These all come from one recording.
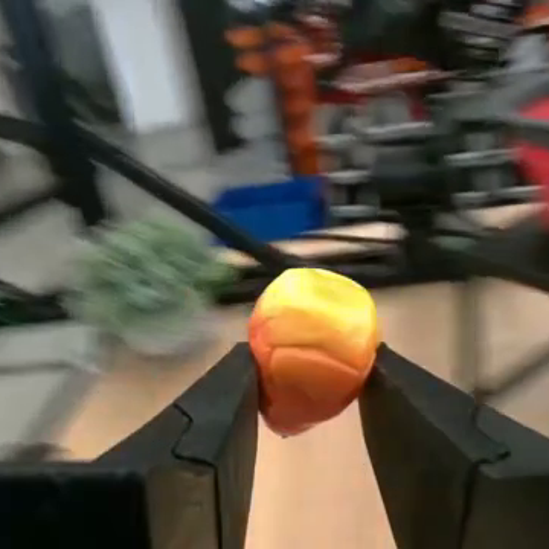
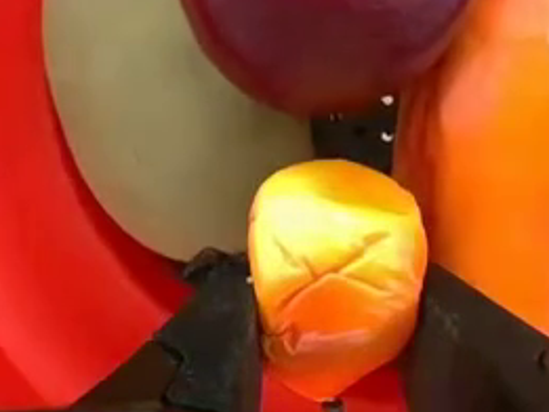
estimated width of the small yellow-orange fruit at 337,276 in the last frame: 2 cm
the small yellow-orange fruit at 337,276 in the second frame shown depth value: 9 cm
